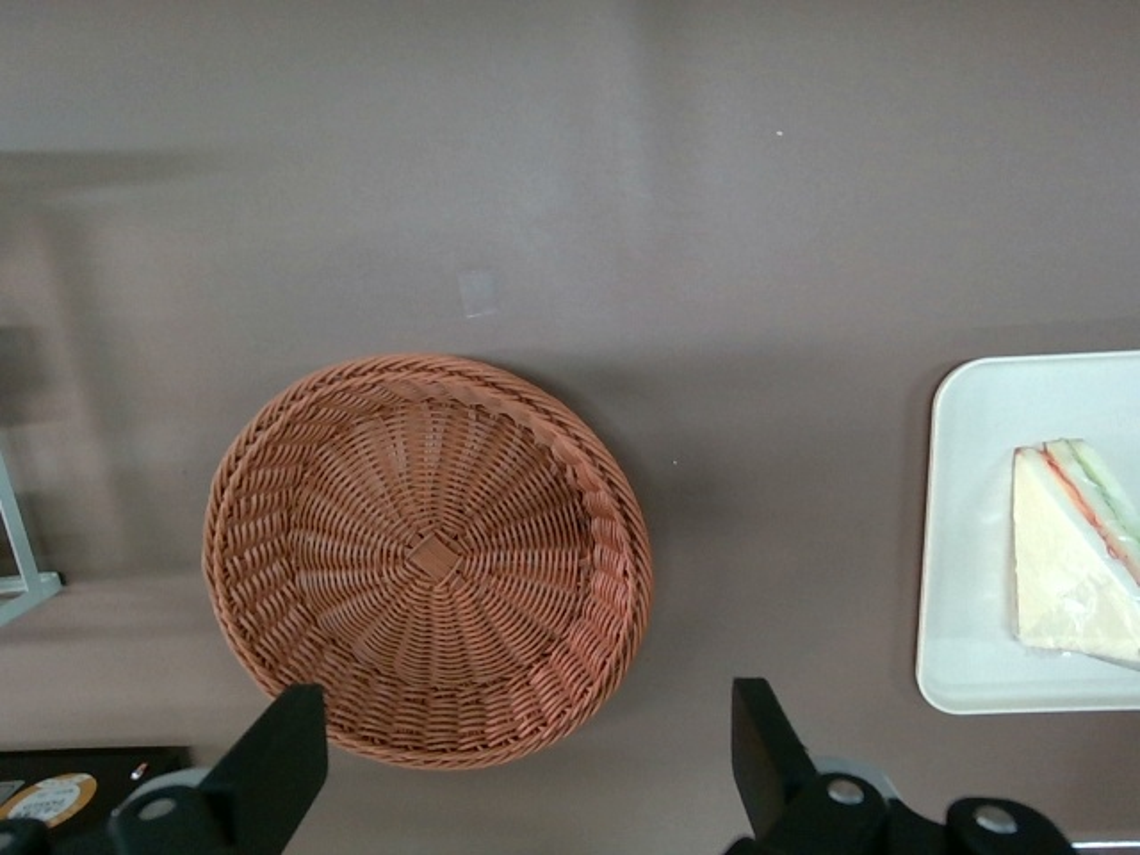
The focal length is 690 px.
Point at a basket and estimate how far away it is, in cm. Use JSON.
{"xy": [526, 750], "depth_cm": 47.7}
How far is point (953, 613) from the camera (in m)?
0.500
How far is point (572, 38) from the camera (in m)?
0.428
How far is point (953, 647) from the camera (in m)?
0.506
